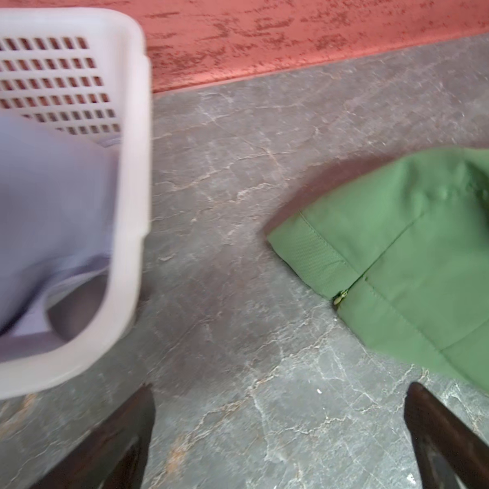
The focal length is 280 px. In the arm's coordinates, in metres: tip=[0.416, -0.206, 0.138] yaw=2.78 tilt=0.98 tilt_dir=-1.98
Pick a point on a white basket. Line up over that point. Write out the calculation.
White basket: at (58, 65)
Where the gripper would land: (266, 402)
Gap right in the image ≈ -0.187 m
Gap up in the image ≈ 0.236 m
Image right, in the arm's axes = (cos(yaw), sin(yaw)) = (cos(2.78), sin(2.78)) = (-0.935, 0.354)
Image up, in the arm's axes = (-sin(yaw), cos(yaw)) = (-0.354, -0.935)
Move = gap right · image right + gap up · image up = -0.187 · (-0.935, 0.354) + 0.236 · (-0.354, -0.935) = (0.091, -0.287) m
Goal = tip + move = (0.416, -0.206) + (0.091, -0.287) = (0.507, -0.493) m
Distance to move = √(0.091² + (-0.287)²) = 0.301 m
Lined up before the move (within 0.02 m)? 0.301 ≥ 0.02, so no
